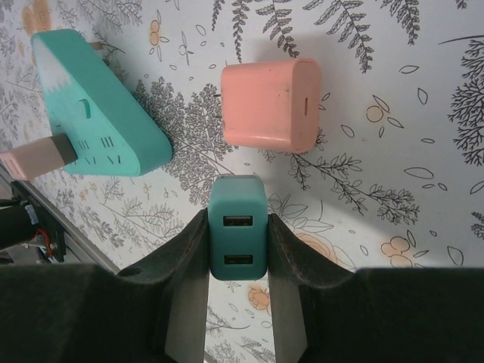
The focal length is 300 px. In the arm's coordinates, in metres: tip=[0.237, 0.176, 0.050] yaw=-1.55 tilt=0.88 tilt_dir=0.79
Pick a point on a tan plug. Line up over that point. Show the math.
Tan plug: at (34, 158)
Where the gripper would land: (281, 199)
Offset right in the image ≈ -0.192 m
Offset up in the image ≈ 0.011 m
Image right, in the arm's axes = (cos(yaw), sin(yaw)) = (cos(-1.55), sin(-1.55)) = (0.021, -1.000)
Image up, in the arm's axes = (-sin(yaw), cos(yaw)) = (1.000, 0.021)
Move = offset right × image right + offset up × image up = -0.192 × (0.021, -1.000) + 0.011 × (1.000, 0.021) = (0.007, 0.192) m
Goal = tip + move = (0.237, 0.176) + (0.007, 0.192) = (0.244, 0.368) m
Distance to move = √(0.007² + 0.192²) = 0.192 m
Lined up to begin with (within 0.02 m)? 0.192 ≥ 0.02, so no
